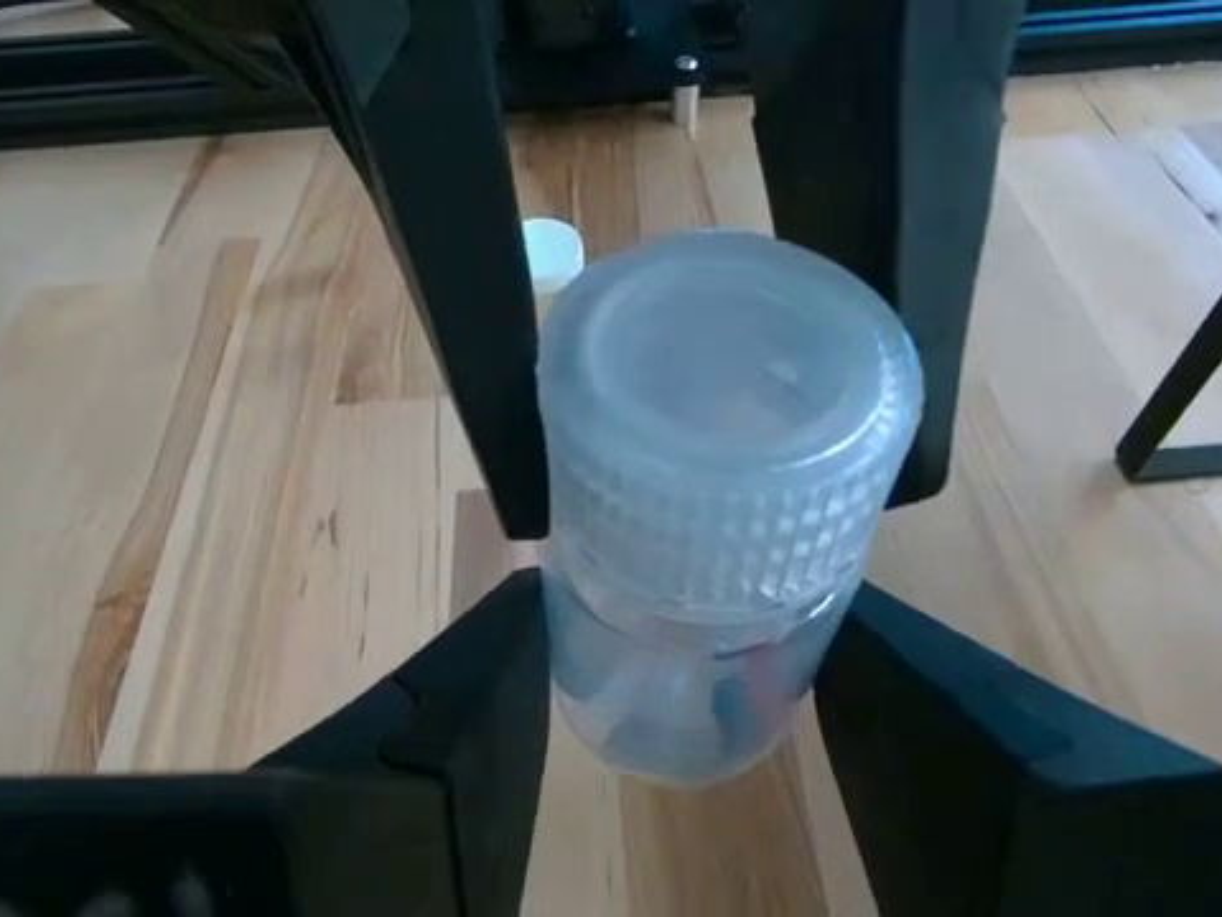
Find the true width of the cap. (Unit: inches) 1.2 inches.
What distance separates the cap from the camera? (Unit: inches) 2.6 inches.
